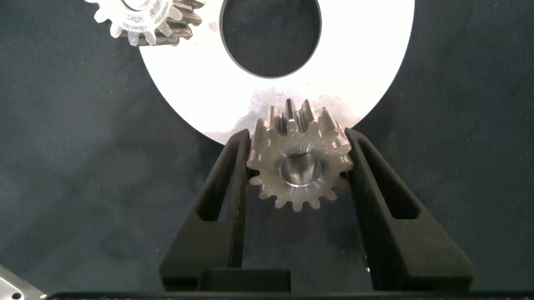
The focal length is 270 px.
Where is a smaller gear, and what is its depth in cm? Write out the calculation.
Pixel: (297, 167)
Endpoints: (252, 145), (352, 166)
Apparent size = sqrt((352 - 252)**2 + (166 - 145)**2) = 102 px
Actual size ~ 3.9 cm
Distance from the camera = focal length * actual size / apparent size = 270 * 3.9 / 102 = 10.3 cm
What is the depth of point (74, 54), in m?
0.15
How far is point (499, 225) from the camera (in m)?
0.18
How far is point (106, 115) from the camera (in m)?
0.16
